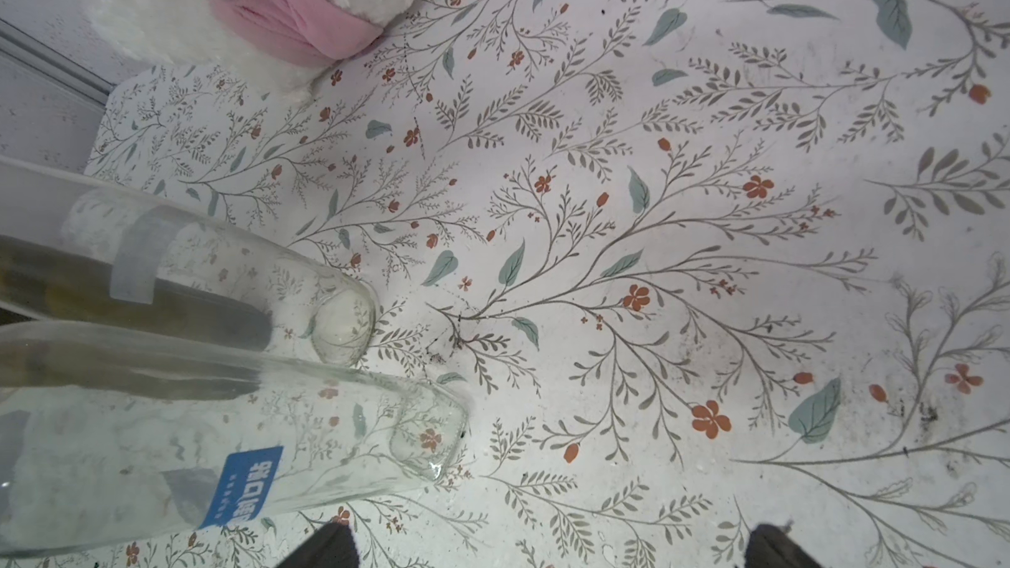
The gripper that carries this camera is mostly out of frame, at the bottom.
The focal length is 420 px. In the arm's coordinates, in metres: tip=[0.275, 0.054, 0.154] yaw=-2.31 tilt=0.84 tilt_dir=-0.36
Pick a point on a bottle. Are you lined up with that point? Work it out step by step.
Bottle: pixel (125, 436)
Where the gripper would land if lowered vertically: (655, 494)
Gap right in the image ~ -0.140 m
Gap up in the image ~ 0.023 m
Image right, in the arm's axes = (cos(yaw), sin(yaw)) = (cos(-2.31), sin(-2.31)) = (-0.674, -0.739)
Image up, in the arm's axes = (-sin(yaw), cos(yaw)) = (0.739, -0.674)
Move = gap right * image right + gap up * image up = -0.140 * (-0.674, -0.739) + 0.023 * (0.739, -0.674) = (0.111, 0.088) m
Goal = tip + move = (0.275, 0.054) + (0.111, 0.088) = (0.386, 0.142) m
Distance to move = sqrt(0.111**2 + 0.088**2) = 0.142 m
Lined up (within 0.02 m)? 0.142 >= 0.02, so no
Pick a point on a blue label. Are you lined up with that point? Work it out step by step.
Blue label: pixel (250, 469)
Where the gripper would land if lowered vertically: (655, 494)
Gap right in the image ~ -0.135 m
Gap up in the image ~ 0.012 m
Image right, in the arm's axes = (cos(yaw), sin(yaw)) = (cos(-2.31), sin(-2.31)) = (-0.674, -0.739)
Image up, in the arm's axes = (-sin(yaw), cos(yaw)) = (0.739, -0.674)
Move = gap right * image right + gap up * image up = -0.135 * (-0.674, -0.739) + 0.012 * (0.739, -0.674) = (0.100, 0.092) m
Goal = tip + move = (0.275, 0.054) + (0.100, 0.092) = (0.375, 0.146) m
Distance to move = sqrt(0.100**2 + 0.092**2) = 0.136 m
Lined up (within 0.02 m)? 0.136 >= 0.02, so no
